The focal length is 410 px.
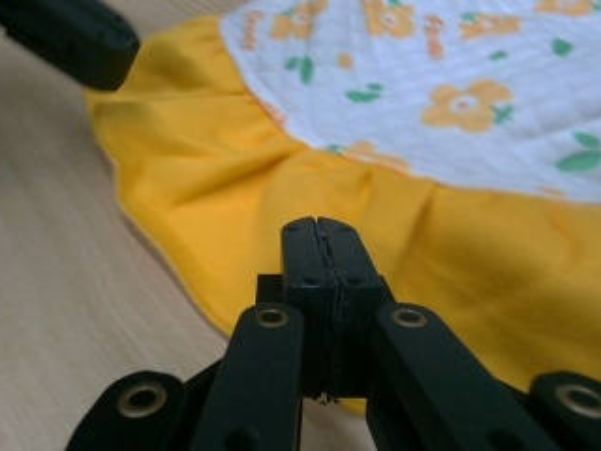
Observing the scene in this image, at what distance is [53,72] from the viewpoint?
0.739ft

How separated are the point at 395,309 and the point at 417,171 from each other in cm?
6.5

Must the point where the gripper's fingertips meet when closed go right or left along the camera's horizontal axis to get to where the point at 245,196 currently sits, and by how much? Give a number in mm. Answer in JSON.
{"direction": "left", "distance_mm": 24}

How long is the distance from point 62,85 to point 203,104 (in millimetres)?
101

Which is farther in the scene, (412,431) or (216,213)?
(216,213)

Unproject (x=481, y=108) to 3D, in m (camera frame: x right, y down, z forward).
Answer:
(0.065, -0.043, 0.151)

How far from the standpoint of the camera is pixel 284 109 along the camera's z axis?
17.1 centimetres

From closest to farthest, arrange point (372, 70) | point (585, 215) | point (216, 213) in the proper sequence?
point (585, 215) → point (216, 213) → point (372, 70)

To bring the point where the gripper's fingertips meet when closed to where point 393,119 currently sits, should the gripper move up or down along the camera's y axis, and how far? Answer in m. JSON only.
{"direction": "up", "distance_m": 0.047}

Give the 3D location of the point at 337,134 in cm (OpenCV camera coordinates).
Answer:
(1.4, -3.5, 15.8)

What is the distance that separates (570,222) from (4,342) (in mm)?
173

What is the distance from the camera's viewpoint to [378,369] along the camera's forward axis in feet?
0.238

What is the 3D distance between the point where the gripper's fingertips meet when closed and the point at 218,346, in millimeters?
42

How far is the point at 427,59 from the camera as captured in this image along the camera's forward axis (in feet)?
0.577

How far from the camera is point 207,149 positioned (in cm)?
16.4

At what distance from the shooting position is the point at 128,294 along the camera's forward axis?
0.466 feet

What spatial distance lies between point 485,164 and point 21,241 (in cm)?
17.4

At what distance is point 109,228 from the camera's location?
6.28 inches

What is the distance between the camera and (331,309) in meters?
0.075

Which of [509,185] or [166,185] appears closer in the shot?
[509,185]

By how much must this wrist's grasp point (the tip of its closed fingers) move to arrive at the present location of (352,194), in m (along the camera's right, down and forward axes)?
(0.012, -0.016, 0.012)

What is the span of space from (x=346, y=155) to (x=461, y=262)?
63mm

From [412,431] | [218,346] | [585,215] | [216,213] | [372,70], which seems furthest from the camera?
[372,70]

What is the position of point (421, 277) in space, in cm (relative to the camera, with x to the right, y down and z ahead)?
(2.9, 1.3, 10.1)

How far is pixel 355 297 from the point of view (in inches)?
2.93

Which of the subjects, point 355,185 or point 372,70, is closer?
point 355,185

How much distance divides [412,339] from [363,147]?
96 mm
